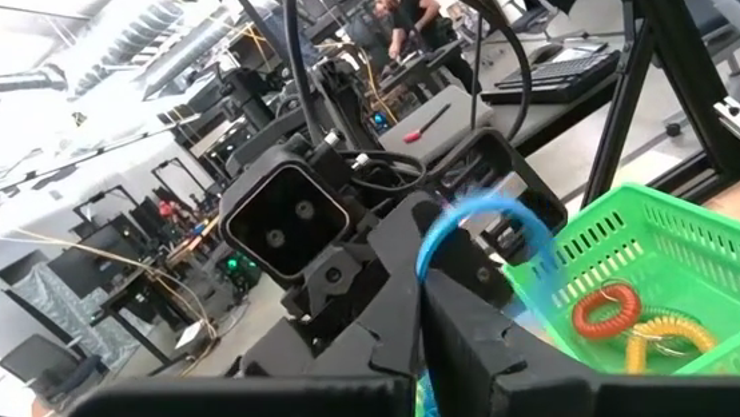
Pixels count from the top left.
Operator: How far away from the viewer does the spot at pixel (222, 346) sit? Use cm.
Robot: 382.5 cm
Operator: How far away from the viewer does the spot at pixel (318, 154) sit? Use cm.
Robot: 20.0 cm
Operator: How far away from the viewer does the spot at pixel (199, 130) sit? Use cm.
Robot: 545.4 cm
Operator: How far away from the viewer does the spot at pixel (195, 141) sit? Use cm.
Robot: 544.0 cm
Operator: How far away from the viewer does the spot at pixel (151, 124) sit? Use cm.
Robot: 525.0 cm
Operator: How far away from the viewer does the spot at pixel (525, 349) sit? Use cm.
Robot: 6.5 cm
